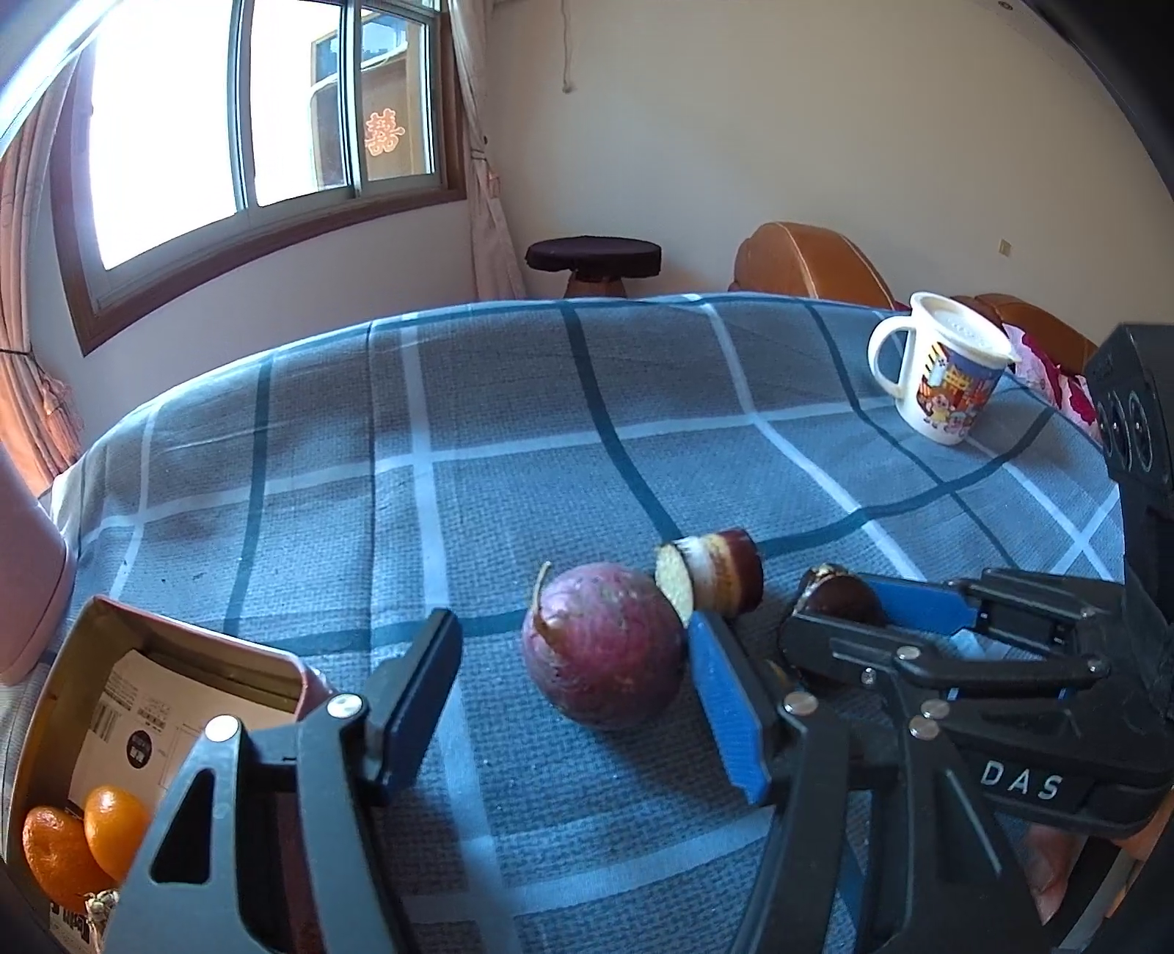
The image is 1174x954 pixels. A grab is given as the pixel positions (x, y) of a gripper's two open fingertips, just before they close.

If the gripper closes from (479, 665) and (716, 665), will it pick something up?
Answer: Yes

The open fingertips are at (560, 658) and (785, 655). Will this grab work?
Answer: No

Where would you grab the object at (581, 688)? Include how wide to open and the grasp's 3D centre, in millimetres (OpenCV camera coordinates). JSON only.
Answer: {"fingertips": [[497, 659], [704, 675]], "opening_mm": 67, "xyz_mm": [9, 53, 134]}

